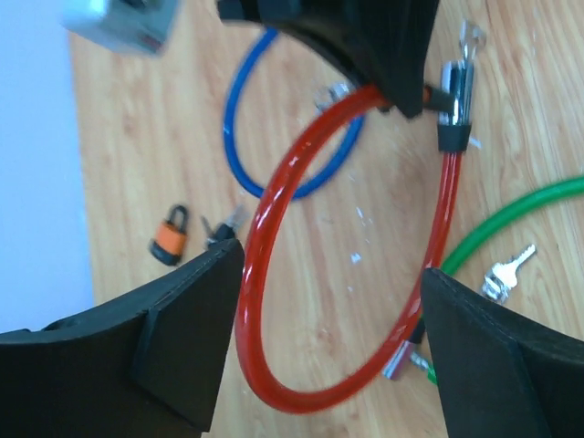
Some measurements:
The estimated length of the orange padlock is 2.8 inches.
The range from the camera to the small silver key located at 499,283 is 11.4 inches.
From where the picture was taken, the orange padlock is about 19.0 inches away.
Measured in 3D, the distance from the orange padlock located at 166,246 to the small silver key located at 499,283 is 14.8 inches.
